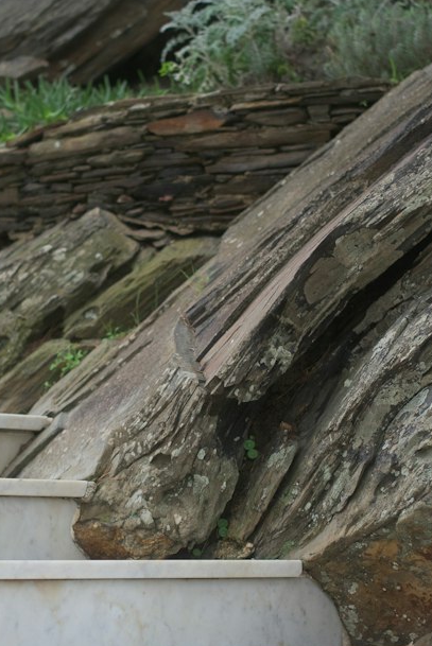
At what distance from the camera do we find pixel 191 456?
3138 mm

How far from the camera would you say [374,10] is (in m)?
5.03

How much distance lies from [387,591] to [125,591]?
0.60 metres

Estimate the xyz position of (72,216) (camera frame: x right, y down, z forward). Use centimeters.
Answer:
(-52, -39, 474)

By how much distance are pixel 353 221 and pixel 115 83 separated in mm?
3146

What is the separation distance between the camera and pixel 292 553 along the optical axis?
3.00 m

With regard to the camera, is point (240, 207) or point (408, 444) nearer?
point (408, 444)

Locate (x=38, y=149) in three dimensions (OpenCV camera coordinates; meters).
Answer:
(-0.65, -0.64, 4.79)

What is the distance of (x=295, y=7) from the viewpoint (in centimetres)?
505

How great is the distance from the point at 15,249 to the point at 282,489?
6.30 ft

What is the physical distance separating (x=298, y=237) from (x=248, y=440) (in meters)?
0.68

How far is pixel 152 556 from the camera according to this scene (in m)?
3.10

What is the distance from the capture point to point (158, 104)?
461 cm

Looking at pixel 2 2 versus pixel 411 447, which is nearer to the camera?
pixel 411 447

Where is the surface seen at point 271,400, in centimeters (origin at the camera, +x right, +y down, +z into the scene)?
(14, 20, 333)

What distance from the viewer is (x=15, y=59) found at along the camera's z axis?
19.6 ft

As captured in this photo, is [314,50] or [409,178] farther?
[314,50]

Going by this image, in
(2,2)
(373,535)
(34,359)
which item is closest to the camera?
(373,535)

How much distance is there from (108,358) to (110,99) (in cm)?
211

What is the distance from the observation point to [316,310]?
323 cm

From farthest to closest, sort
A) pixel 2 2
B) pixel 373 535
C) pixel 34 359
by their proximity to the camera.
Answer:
pixel 2 2 → pixel 34 359 → pixel 373 535

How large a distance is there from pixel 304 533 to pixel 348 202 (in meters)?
1.04

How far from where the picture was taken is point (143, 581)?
2.76 meters
